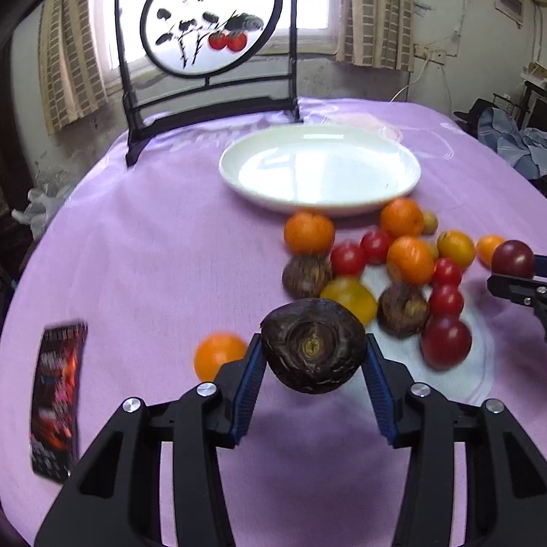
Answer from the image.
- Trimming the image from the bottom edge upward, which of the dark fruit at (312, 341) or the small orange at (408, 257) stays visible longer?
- The small orange.
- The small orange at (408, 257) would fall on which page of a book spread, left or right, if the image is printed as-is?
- Right.
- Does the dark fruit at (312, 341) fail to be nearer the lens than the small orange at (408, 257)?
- No.
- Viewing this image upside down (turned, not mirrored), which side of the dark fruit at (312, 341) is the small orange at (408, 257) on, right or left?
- Left.
